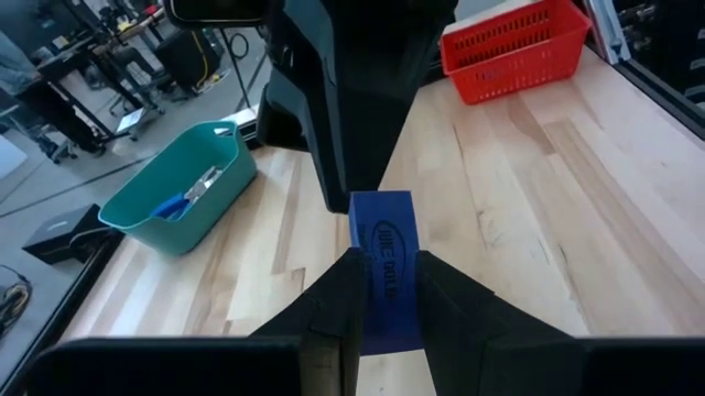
Prompt: Can you tell me which is farther away, the spot at pixel (204, 240) or the spot at pixel (214, 55)?
A) the spot at pixel (204, 240)
B) the spot at pixel (214, 55)
Response: B) the spot at pixel (214, 55)

Prompt: Depth of the spot at pixel (419, 198) from the viewer?
A) 9 inches
B) 15 inches
Response: B) 15 inches

Prompt: Work out how far the spot at pixel (118, 153) is from the camera's viewpoint.
A) 527 inches
B) 270 inches
C) 139 inches
D) 1028 inches
Response: C) 139 inches

Prompt: Quick one: depth of the spot at pixel (477, 264)?
A) 6 inches
B) 3 inches
C) 12 inches
Response: C) 12 inches

Prompt: Please identify which of the spot at pixel (93, 259) and the spot at pixel (88, 216) is nearest the camera.
A) the spot at pixel (93, 259)
B) the spot at pixel (88, 216)
Response: A) the spot at pixel (93, 259)

Prompt: Please estimate how far the spot at pixel (477, 264) lies from the spot at pixel (118, 153).
A) 431 inches
B) 263 inches
C) 161 inches
Response: C) 161 inches

